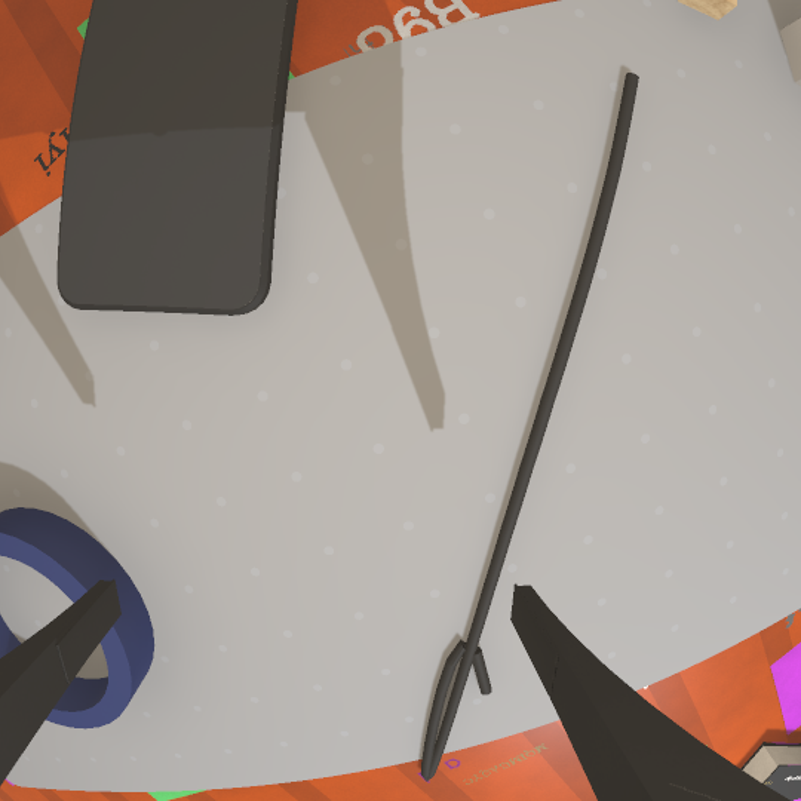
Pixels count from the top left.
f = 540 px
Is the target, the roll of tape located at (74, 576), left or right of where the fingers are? Left.
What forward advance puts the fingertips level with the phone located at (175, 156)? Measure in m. 0.038 m.
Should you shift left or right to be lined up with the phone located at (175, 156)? Left.
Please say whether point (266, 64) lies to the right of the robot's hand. No.
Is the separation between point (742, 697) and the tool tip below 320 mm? Yes.
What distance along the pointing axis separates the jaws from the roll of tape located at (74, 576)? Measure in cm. 3.4 cm.
